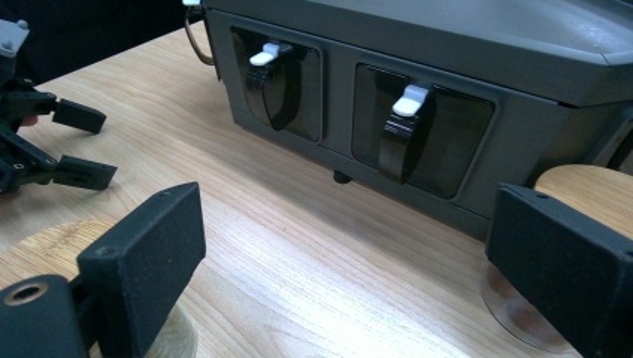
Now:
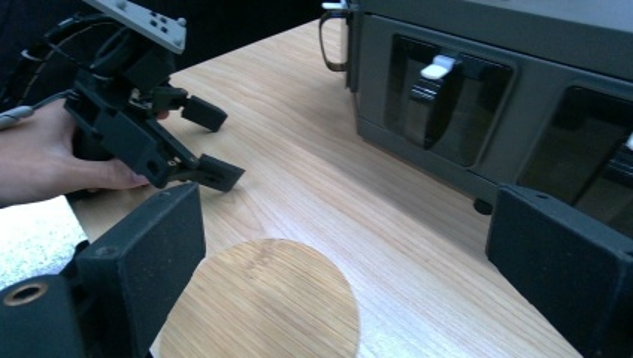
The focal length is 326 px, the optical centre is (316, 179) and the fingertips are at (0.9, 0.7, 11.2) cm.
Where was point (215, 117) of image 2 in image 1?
[93, 118]
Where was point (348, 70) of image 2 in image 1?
[215, 63]
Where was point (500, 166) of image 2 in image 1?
[338, 138]
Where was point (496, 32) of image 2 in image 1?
[301, 20]
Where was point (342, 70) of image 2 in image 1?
[214, 63]
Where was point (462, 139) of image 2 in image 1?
[306, 117]
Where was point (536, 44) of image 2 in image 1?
[330, 28]
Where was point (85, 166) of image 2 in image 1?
out of view
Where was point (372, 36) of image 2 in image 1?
[217, 29]
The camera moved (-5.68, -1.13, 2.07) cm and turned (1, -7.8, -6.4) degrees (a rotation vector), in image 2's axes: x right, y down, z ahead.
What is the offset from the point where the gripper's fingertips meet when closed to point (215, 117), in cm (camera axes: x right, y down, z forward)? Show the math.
In image 1: (93, 118)
Lens distortion: small
Corrected for the turn = (93, 118) rotated by (-1, 7.8, 6.4) degrees = (160, 108)
Parallax in x = 160 − 215 = -55 px
Pixels from centre = 160 − 316 = -156 px
Depth = (focal length × move right − pixels from centre × move ahead) / parallax = (326 × (-5.68) − (-156) × 2.07) / (-55) = (-1851.68 − (-322.92)) / (-55) = -1528.76 / (-55) = 27.8 cm
Right of the camera = (x − centre x) × depth / focal length = (215 − 316) × 27.8 / 326 = -8.6 cm
Down from the camera = (y − centre y) × depth / focal length = (117 − 179) × 27.8 / 326 = -5.3 cm
From the fingertips = (right, down, depth) − fingertips = (-8.6, -5.3, 27.8) − (0.9, 0.7, 11.2) = (-9.5, -6.0, 16.6) cm
Between the fingers? no
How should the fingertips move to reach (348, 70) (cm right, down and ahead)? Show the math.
In image 1: (215, 63)
Lens distortion: small
Corrected for the turn = (215, 63) rotated by (-1, 7.8, 6.4) degrees = (275, 65)
Parallax in x = 275 − 348 = -73 px
Pixels from centre = 275 − 316 = -41 px
Depth = (focal length × move right − pixels from centre × move ahead) / parallax = (326 × (-5.68) − (-41) × 2.07) / (-73) = (-1851.68 − (-84.87)) / (-73) = -1766.81 / (-73) = 24.2 cm
Right of the camera = (x − centre x) × depth / focal length = (348 − 316) × 24.2 / 326 = 2.4 cm
Down from the camera = (y − centre y) × depth / focal length = (70 − 179) × 24.2 / 326 = -8.1 cm
From the fingertips = (right, down, depth) − fingertips = (2.4, -8.1, 24.2) − (0.9, 0.7, 11.2) = (1.5, -8.8, 13.0) cm
Between the fingers? no
